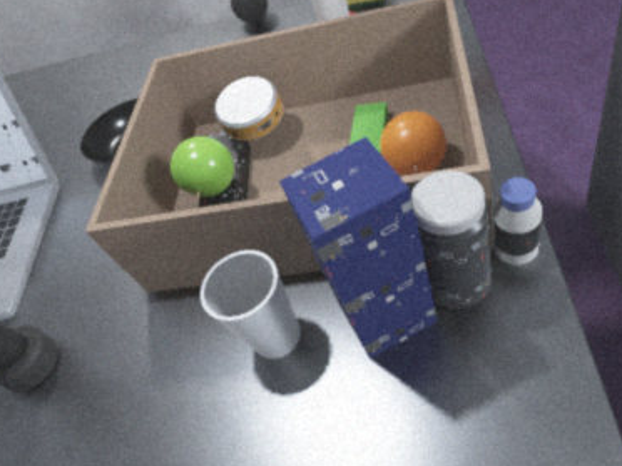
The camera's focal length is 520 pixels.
Give the depth of the ball at (x=249, y=2) relative to the camera. [centimeters]
Answer: 91.3 cm
Work out how far the can at (x=249, y=109) is from the camera's viewpoint. [centimeters]
Answer: 66.9 cm
The box at (x=365, y=243) — depth in centimeters?
Answer: 37.8 cm
